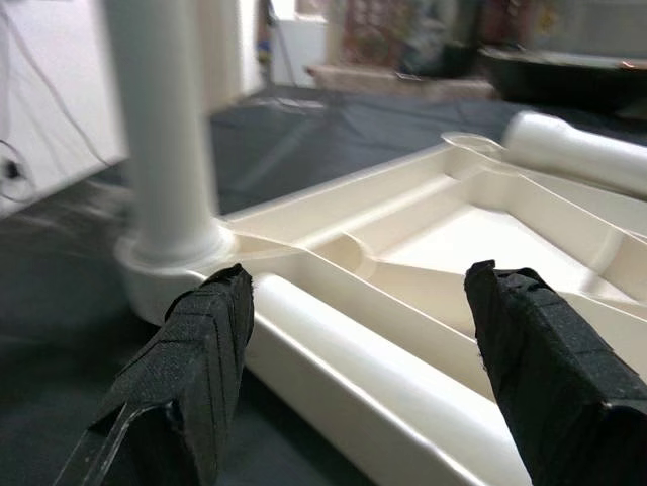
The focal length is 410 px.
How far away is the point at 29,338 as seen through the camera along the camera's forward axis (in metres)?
0.191

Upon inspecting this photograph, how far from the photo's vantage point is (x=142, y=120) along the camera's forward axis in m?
0.149

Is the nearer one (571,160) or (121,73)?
(121,73)

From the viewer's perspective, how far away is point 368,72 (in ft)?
3.602

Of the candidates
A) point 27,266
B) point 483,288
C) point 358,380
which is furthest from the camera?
point 27,266

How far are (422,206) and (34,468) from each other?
24.8 centimetres

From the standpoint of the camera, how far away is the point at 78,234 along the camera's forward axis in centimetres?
27.4

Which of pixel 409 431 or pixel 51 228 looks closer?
pixel 409 431

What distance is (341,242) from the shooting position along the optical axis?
0.749 ft

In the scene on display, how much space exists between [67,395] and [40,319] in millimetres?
56

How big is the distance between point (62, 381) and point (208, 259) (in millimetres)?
79

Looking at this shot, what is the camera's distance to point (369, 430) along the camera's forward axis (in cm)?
12.9

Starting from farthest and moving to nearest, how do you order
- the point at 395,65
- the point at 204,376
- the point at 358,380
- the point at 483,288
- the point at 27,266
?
the point at 395,65 → the point at 27,266 → the point at 358,380 → the point at 483,288 → the point at 204,376

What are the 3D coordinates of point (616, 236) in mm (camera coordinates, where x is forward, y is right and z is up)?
(252, 183, 3)

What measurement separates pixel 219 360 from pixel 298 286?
0.122m

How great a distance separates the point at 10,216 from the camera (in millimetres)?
288

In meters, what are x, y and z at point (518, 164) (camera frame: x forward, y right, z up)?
(0.348, 0.168, 0.066)

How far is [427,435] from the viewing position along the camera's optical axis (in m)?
0.117

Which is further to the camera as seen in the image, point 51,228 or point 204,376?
point 51,228

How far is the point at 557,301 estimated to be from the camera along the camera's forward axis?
0.078 metres

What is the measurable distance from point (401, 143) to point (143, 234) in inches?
15.66

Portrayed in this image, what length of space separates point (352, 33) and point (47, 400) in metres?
1.127

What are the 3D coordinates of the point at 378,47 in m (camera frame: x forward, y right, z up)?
(1.086, 0.149, 0.522)
